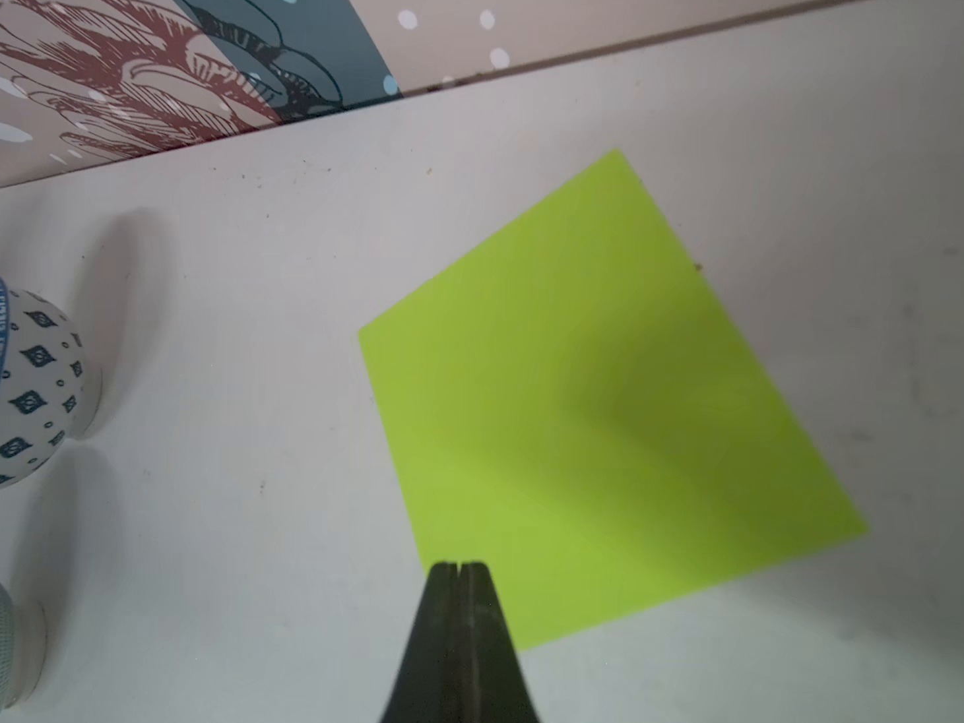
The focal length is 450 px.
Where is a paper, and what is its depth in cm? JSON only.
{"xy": [606, 458], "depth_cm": 12.9}
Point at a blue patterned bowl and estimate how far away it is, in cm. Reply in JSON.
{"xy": [12, 381], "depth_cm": 21.2}
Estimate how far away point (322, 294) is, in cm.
19.8
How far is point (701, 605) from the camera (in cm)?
11.2
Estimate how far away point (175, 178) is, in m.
0.284
